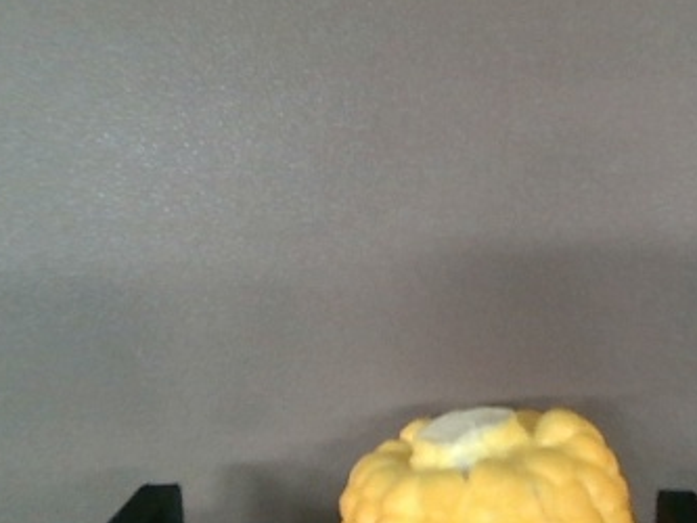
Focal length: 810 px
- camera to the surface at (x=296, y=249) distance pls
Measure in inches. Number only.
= 6.5
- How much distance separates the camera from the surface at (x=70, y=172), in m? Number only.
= 0.172
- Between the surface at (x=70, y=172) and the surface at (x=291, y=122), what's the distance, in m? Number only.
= 0.046
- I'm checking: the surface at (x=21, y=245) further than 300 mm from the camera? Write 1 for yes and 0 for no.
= 0
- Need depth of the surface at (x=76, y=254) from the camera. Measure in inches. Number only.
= 6.8
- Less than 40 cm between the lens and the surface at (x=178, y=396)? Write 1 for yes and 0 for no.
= 1
